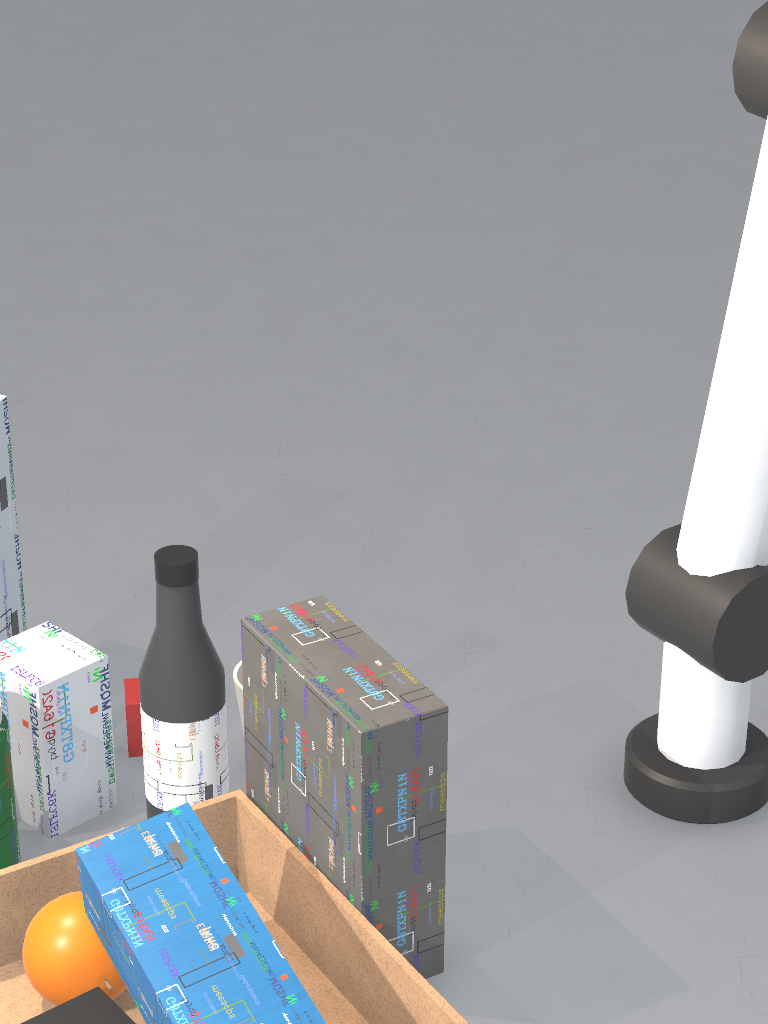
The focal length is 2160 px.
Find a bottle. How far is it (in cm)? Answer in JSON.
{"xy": [181, 693], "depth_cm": 148.1}
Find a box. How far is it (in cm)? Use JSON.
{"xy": [351, 767], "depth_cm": 133.3}
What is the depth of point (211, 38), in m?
3.567
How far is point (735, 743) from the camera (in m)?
1.584
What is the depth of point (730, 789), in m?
1.568
